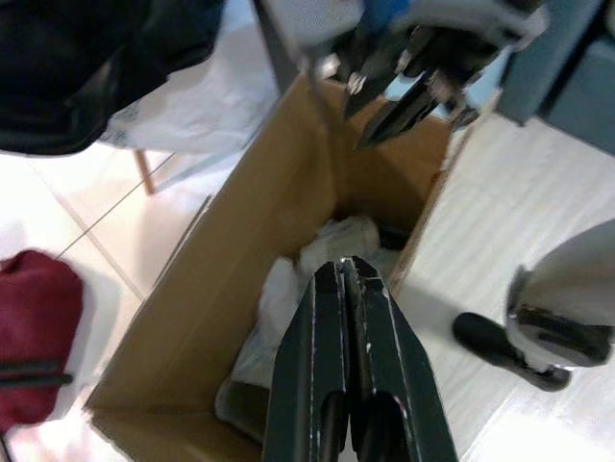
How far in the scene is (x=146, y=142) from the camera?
2.157ft

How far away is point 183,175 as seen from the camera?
94.7 centimetres

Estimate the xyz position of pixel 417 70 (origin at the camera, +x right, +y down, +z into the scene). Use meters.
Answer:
(0.073, -0.108, 0.268)

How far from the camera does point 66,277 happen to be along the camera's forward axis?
0.860 meters

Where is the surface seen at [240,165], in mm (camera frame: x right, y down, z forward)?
(-74, -68, 417)

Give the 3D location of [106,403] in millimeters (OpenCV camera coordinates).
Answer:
(-191, 164, 365)

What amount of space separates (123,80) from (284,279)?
35.0 cm

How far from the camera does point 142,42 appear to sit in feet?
1.567

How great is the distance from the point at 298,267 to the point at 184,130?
0.983 feet

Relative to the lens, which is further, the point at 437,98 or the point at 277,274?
the point at 277,274

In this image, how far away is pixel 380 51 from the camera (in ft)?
0.866

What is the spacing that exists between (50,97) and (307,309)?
0.539m

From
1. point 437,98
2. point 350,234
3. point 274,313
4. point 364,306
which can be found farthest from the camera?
point 350,234

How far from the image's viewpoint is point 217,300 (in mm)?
482

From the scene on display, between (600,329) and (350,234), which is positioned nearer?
(600,329)

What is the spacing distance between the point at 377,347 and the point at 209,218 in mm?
356

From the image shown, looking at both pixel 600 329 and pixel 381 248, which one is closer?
pixel 600 329

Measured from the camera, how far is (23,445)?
0.749 m

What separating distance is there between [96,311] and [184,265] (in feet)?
1.896

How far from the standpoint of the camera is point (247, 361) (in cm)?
58.0

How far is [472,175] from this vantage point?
2.654ft

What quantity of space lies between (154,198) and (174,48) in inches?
19.65

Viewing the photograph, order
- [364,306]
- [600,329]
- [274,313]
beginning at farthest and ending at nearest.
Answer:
[274,313]
[600,329]
[364,306]
